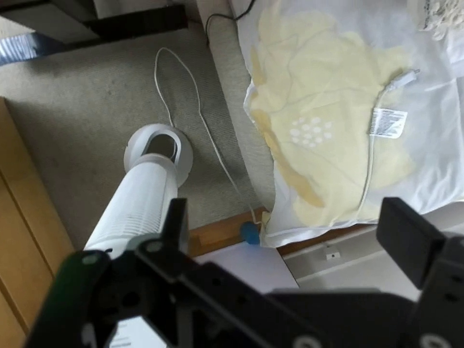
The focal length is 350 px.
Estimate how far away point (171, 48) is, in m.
1.269
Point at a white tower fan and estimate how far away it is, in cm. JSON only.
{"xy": [157, 172], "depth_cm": 85.4}
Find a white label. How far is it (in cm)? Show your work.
Location: (387, 119)
Edges: (385, 137), (390, 109)
Size in the image = √((390 − 385)² + (137 − 109)²) = 28 px
True size ≈ 5.2 cm
Distance = focal length × true size ÷ size in the image = 350 × 5.2 ÷ 28 = 65.0 cm
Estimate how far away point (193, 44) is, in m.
1.271
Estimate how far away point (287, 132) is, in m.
0.687
